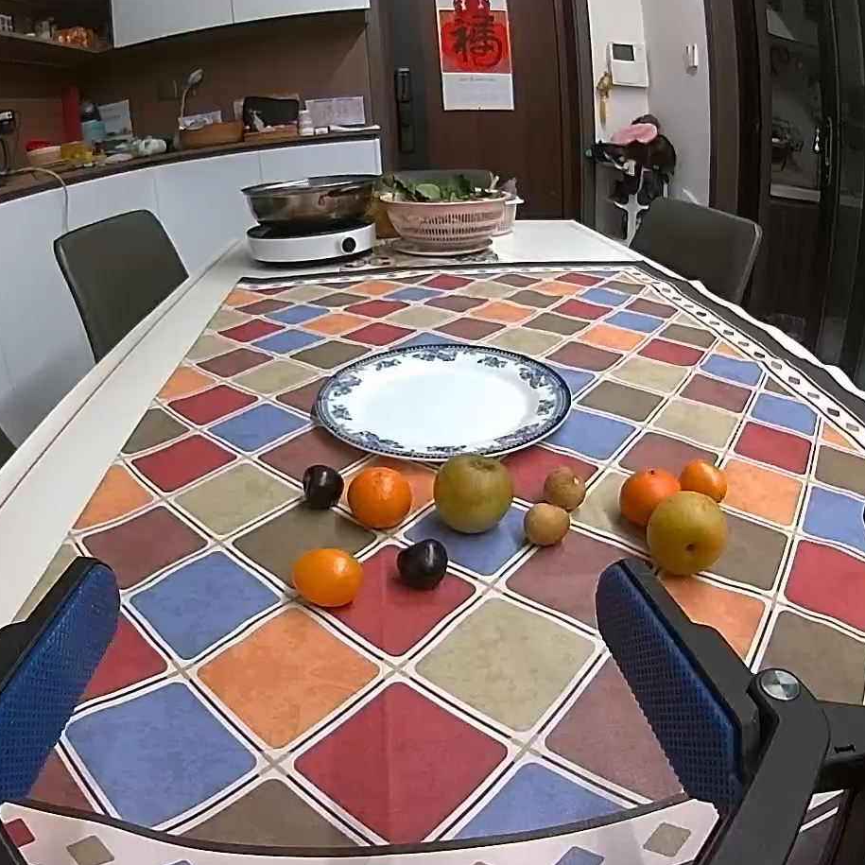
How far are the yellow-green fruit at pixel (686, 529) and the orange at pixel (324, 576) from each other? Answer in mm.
197
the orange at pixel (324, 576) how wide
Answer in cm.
3.7
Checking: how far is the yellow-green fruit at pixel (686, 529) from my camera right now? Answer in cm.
27.4
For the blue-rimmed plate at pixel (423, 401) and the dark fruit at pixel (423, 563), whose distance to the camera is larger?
blue-rimmed plate
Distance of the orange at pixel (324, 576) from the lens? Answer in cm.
29.3
